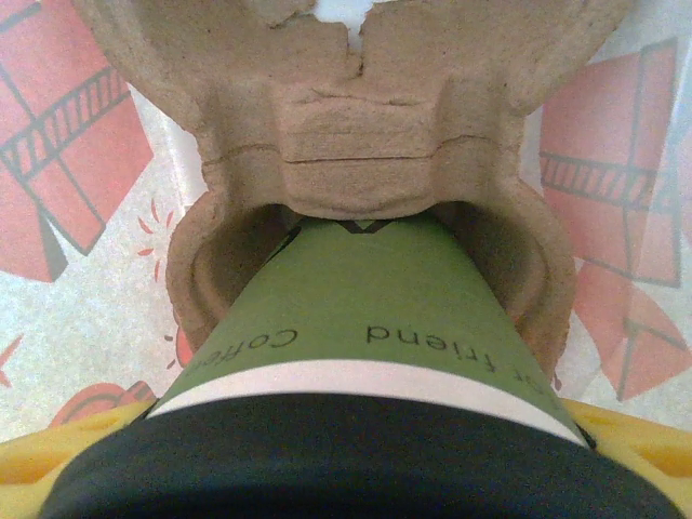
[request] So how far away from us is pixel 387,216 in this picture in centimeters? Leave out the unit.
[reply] 11.0
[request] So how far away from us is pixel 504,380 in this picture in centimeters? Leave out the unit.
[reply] 6.5
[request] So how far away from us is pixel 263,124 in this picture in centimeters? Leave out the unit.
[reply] 10.0
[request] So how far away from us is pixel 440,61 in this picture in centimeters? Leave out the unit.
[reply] 9.4
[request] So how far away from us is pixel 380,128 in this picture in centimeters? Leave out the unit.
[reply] 9.5
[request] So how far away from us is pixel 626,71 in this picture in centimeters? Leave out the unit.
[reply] 11.4
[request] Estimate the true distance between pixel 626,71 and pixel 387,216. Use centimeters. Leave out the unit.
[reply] 7.6
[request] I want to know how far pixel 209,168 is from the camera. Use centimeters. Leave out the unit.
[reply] 10.1
